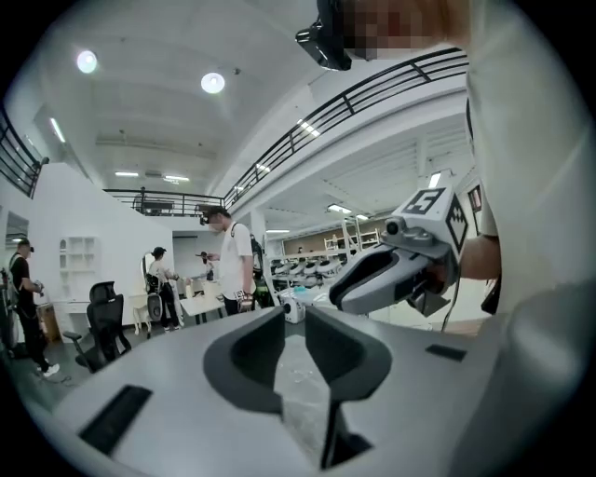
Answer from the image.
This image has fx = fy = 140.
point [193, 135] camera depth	3.70 m
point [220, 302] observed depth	1.43 m
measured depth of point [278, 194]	2.62 m
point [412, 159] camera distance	2.00 m
